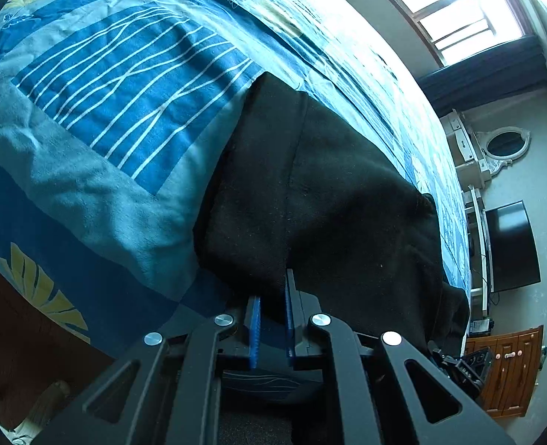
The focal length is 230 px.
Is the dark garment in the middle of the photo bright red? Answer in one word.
No
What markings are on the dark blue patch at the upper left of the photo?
The dark blue patch has thin, pale, wavy lines running across it.
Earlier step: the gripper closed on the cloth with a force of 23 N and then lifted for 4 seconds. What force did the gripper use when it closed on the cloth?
The gripper closed on the cloth with a force of 23 N.
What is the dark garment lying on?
It is lying on a bed.
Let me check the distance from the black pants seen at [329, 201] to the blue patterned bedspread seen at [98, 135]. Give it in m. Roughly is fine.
Approx. 0.14 metres
